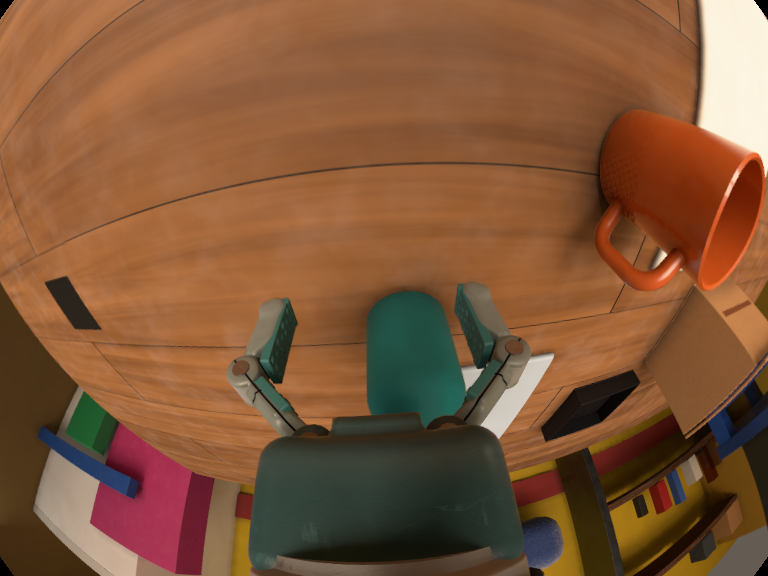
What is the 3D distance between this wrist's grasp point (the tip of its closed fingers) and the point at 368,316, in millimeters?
81

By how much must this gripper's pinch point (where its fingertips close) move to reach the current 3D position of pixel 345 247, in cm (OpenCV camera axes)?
(-2.0, -3.1, 5.3)

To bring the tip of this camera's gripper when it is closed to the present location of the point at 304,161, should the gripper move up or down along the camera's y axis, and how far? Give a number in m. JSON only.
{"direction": "up", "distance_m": 0.074}

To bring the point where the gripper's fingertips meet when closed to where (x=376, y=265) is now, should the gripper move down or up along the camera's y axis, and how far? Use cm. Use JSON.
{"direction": "up", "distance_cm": 2.1}

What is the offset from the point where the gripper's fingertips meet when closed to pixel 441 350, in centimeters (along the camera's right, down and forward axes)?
(3.7, 2.9, 3.5)

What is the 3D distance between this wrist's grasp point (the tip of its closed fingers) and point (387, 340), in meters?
0.051

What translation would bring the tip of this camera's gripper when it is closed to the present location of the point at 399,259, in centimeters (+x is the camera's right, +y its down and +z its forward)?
(1.4, -2.5, 6.0)

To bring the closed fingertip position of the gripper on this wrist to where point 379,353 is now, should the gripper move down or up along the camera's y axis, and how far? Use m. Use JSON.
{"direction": "down", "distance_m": 0.032}

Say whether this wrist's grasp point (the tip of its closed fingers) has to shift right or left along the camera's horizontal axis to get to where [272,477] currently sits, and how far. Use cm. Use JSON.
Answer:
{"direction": "left", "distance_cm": 1.9}

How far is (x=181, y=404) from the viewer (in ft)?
1.017

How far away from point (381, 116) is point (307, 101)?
1.52 inches

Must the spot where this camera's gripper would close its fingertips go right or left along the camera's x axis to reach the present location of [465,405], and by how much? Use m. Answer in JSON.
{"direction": "right", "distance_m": 0.028}

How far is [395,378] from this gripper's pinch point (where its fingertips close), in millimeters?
47

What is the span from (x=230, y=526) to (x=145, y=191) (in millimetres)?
1822

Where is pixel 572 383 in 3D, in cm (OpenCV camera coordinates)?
(26.1, 13.2, 31.6)

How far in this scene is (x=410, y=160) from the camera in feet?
0.461

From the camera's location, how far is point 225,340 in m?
0.223

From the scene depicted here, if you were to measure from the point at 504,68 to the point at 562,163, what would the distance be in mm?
69

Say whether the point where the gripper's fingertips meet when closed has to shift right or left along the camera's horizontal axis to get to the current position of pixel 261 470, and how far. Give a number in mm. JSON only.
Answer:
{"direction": "left", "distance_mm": 22}

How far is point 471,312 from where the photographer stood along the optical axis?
0.101m
